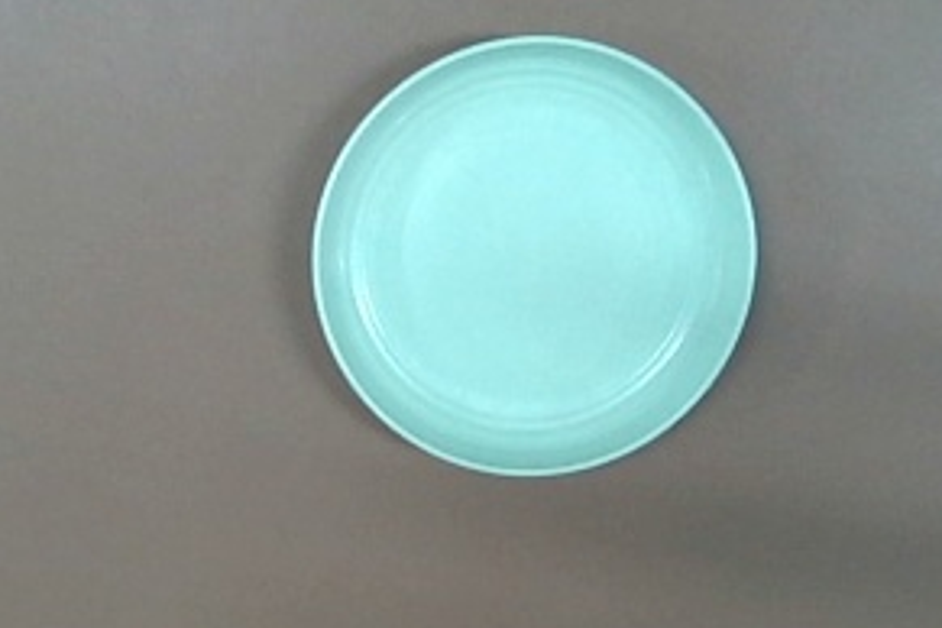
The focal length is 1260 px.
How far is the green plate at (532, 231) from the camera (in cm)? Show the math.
True size ≈ 20.0 cm
Edges: (377, 413), (691, 99)
Apparent size = √((691 - 377)² + (413 - 99)²) = 444 px
Depth = focal length · true size / apparent size = 1260 · 20.0 / 444 = 56.8 cm
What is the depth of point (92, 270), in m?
0.60
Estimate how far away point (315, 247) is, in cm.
56.6
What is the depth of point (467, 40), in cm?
57.1
